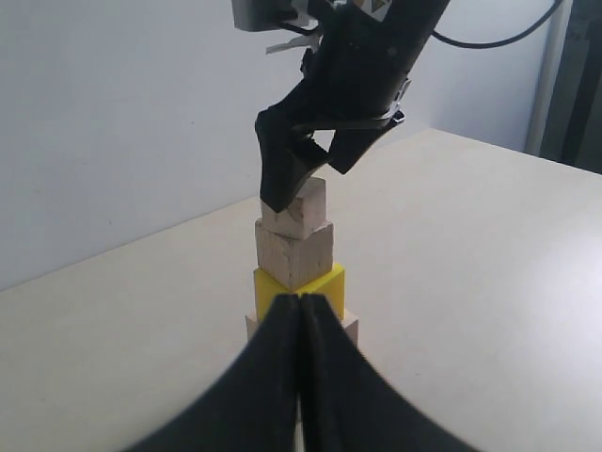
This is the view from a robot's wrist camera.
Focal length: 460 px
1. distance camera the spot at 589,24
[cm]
146
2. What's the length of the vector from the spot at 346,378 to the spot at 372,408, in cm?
1
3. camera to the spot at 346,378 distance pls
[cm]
8
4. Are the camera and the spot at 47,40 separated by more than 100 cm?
no
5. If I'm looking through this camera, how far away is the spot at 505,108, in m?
1.36
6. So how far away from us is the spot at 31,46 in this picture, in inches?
22
